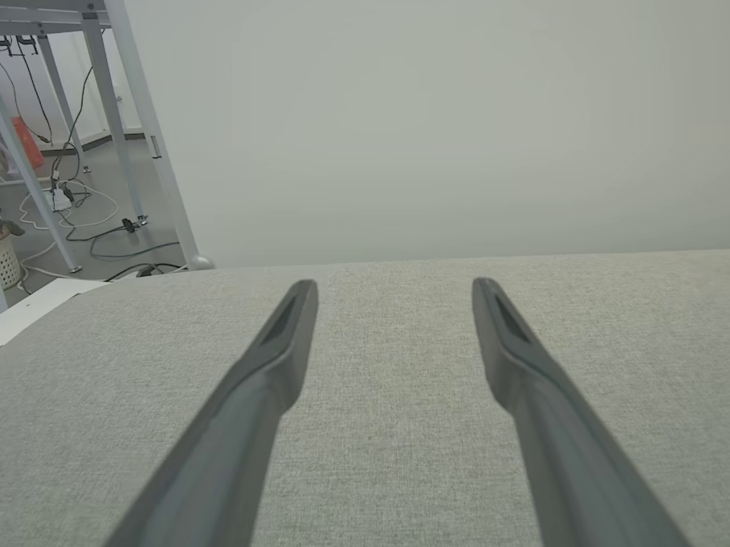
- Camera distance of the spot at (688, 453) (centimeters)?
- 20.3cm
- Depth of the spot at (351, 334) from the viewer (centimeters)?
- 31.1cm
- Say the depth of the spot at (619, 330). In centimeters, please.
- 29.0cm
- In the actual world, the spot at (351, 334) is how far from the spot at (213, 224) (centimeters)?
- 46.5cm
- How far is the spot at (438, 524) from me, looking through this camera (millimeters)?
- 188mm
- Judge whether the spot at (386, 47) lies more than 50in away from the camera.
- no
